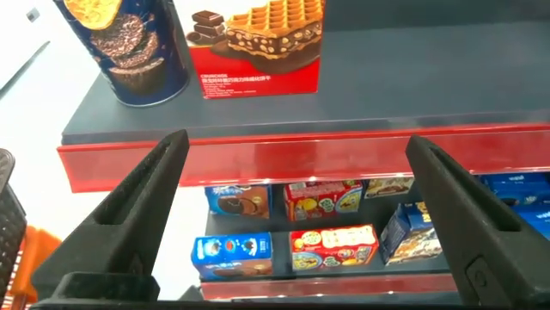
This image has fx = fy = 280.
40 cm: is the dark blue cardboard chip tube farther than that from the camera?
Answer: no
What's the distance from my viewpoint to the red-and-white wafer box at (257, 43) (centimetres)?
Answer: 18.9 cm
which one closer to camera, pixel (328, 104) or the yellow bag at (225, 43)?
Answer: The camera can't see the yellow bag from here.
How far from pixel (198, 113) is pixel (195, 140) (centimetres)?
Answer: 2.5 cm
